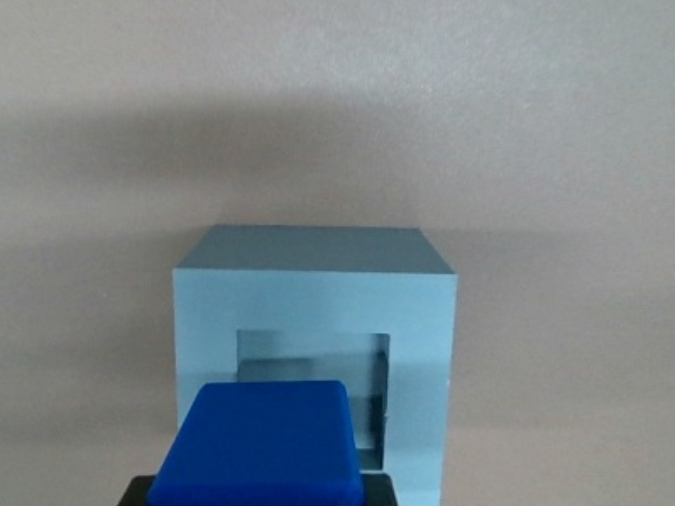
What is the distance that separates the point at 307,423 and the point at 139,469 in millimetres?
176

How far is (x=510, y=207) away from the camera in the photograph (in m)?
0.286

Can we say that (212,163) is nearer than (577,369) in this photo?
Yes

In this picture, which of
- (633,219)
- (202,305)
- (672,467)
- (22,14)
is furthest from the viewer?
(672,467)

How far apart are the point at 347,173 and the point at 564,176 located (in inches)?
3.66

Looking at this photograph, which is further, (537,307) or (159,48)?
(537,307)

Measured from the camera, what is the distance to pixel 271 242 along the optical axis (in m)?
0.254

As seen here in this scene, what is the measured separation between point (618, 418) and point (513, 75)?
0.166 metres

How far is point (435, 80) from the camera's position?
0.901 ft

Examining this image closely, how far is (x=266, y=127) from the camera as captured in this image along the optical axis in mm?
276

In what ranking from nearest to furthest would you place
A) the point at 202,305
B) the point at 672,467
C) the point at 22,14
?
1. the point at 202,305
2. the point at 22,14
3. the point at 672,467

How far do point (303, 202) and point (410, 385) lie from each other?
0.098 metres

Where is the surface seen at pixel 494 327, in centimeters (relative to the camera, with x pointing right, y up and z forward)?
(7.1, -3.4, 29.7)

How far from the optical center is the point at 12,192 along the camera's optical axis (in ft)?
0.910

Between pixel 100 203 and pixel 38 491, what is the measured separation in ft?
0.480

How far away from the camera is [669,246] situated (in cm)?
29.3

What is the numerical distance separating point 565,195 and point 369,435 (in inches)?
5.33

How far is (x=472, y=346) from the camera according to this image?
0.980 ft

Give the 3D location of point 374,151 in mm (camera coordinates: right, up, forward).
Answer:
(15, 43, 280)

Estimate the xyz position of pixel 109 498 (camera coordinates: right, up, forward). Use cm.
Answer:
(-11.1, -11.9, 30.8)

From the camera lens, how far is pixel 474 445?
1.014ft

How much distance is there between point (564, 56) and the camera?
27.5 cm

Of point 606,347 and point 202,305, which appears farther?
point 606,347
